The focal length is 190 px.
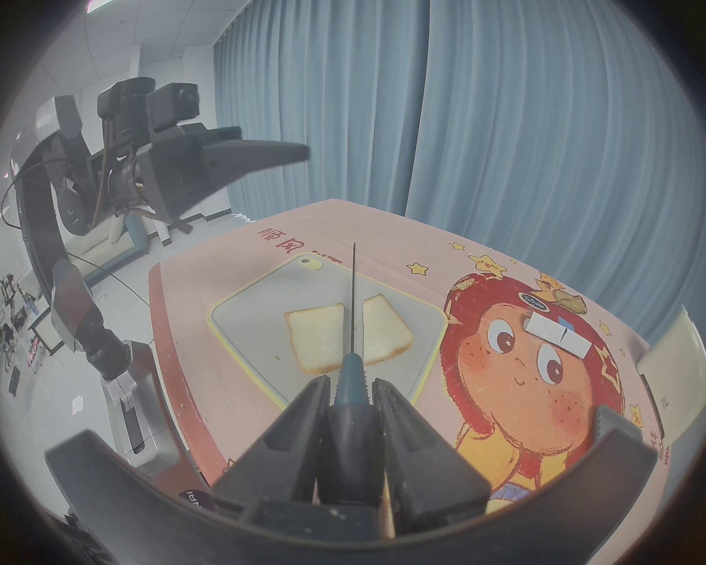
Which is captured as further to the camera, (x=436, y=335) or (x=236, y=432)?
(x=436, y=335)

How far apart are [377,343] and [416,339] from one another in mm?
44

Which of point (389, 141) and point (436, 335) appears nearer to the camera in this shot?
point (436, 335)

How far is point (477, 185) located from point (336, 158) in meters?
0.893

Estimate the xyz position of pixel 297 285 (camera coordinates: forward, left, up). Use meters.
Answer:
(0.261, 0.078, -0.004)

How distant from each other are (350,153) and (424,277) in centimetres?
109.5

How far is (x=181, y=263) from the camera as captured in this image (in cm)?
30.6

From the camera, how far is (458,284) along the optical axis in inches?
11.20

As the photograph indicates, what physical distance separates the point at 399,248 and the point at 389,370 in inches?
9.91

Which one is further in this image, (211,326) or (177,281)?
(177,281)

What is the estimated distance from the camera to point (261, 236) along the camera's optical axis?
1.283 ft

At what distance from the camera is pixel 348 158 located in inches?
41.80

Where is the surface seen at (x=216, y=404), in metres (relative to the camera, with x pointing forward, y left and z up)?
(0.132, 0.124, -0.110)

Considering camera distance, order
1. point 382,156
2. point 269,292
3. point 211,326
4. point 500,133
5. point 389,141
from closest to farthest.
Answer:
1. point 211,326
2. point 269,292
3. point 500,133
4. point 389,141
5. point 382,156

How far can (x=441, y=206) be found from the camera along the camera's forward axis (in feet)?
2.833

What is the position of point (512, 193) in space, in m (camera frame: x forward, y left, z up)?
(0.620, -0.675, 0.383)

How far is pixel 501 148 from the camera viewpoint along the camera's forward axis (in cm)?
56.5

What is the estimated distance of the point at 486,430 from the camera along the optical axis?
4.79 inches

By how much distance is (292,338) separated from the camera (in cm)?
18.2

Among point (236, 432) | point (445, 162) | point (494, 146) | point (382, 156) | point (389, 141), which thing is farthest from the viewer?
point (382, 156)

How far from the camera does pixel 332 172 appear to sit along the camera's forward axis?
4.002 feet

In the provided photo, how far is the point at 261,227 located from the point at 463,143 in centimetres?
86.8

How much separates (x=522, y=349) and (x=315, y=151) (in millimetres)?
1521
